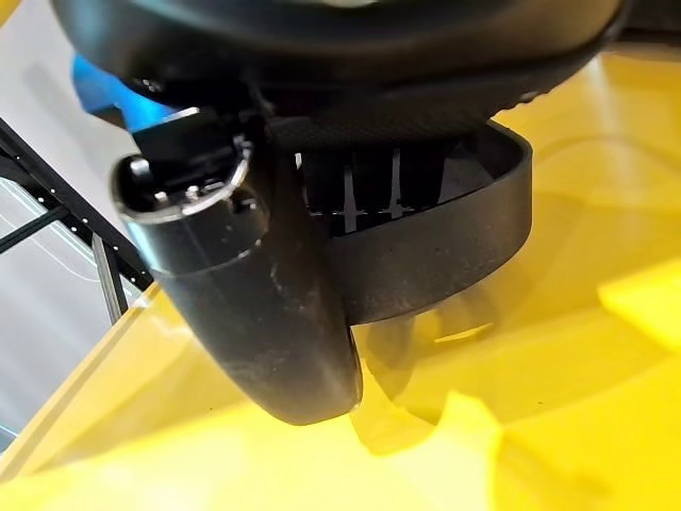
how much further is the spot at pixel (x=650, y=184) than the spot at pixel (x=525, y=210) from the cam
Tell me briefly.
Close to 1.7 inches.
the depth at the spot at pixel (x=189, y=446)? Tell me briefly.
6.3 inches, roughly.
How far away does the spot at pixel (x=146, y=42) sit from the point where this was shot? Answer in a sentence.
It's roughly 1.6 inches from the lens.
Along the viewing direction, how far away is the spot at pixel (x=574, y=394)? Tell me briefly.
3.6 inches, roughly.
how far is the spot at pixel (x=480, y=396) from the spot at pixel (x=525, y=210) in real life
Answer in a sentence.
That's roughly 2.4 inches.
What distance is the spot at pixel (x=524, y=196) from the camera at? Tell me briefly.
Estimated at 3.6 inches.
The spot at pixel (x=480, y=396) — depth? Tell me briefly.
Roughly 4.2 inches.
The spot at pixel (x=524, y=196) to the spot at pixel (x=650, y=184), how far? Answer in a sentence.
The distance is about 3.6 inches.
